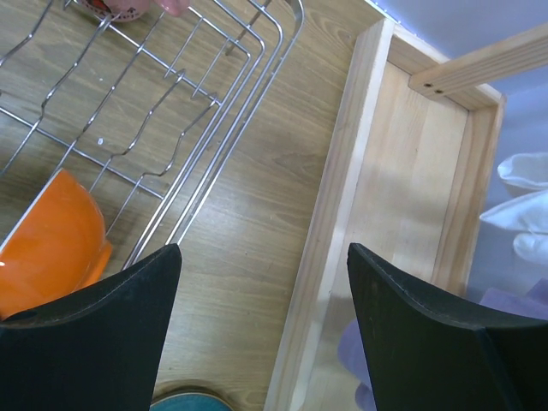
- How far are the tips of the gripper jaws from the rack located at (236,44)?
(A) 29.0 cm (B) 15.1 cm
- A
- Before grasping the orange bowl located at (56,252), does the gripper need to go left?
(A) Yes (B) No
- A
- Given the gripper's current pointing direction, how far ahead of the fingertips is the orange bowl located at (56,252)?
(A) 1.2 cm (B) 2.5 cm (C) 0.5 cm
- B
